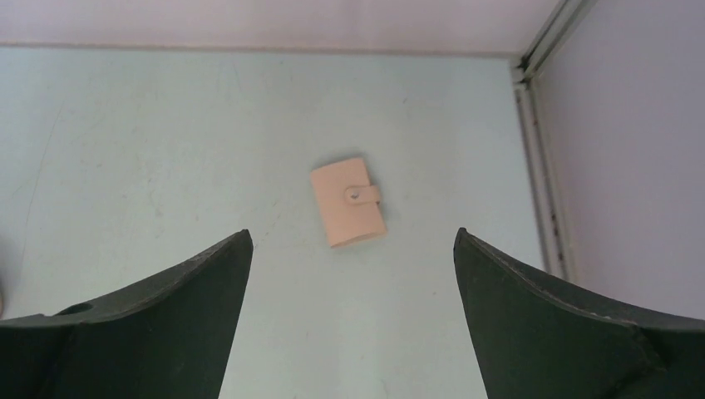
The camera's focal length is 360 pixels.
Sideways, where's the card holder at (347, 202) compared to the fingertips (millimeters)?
left 8mm
